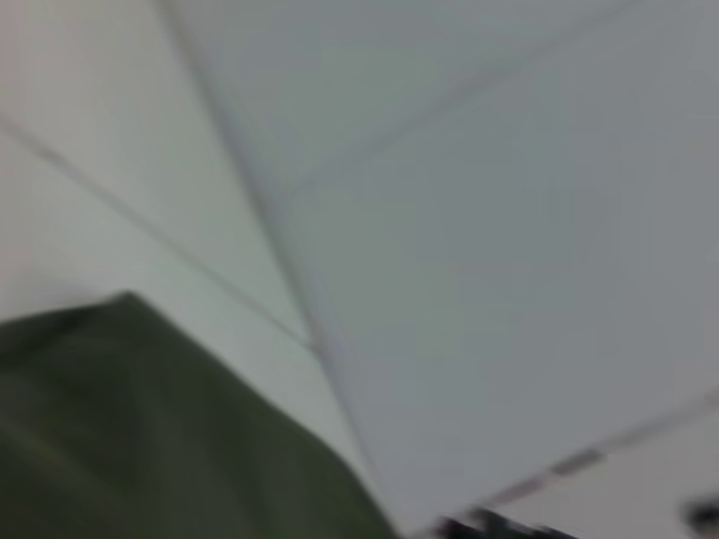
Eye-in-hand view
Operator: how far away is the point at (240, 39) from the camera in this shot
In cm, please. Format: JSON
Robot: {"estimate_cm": 100.4}
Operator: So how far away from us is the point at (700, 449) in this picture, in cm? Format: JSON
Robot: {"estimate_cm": 76.7}
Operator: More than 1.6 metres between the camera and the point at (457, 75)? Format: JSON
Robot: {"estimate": false}
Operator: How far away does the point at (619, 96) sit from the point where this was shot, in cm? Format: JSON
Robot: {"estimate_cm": 86.3}
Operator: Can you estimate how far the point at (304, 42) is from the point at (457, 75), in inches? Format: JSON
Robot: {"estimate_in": 7.0}
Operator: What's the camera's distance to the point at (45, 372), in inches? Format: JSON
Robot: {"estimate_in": 13.3}
